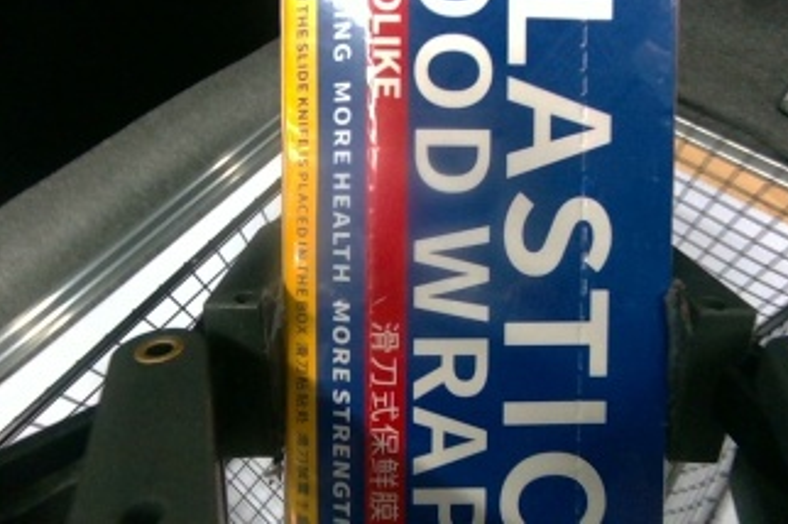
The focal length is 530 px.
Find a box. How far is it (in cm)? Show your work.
Pixel: (480, 52)
Edges: (285, 230), (669, 230)
Size in pixels = 669 − 285 = 384 px
Actual size ≈ 4.5 cm
Distance = focal length × actual size ÷ size in pixels = 530 × 4.5 ÷ 384 = 6.2 cm
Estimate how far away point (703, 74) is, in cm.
127.1
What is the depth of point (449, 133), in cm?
6.0
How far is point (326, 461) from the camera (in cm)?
6.4
